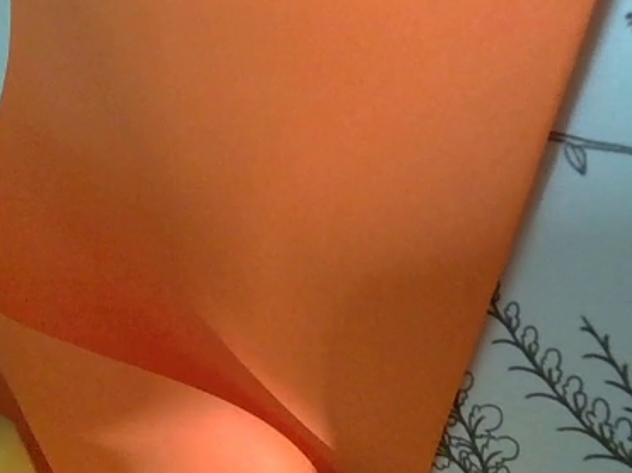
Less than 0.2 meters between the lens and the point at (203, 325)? yes
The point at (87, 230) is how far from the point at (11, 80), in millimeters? 32
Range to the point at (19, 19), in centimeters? 11.3
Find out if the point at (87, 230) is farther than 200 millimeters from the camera no
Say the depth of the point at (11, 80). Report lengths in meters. 0.120
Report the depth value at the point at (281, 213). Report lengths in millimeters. 81
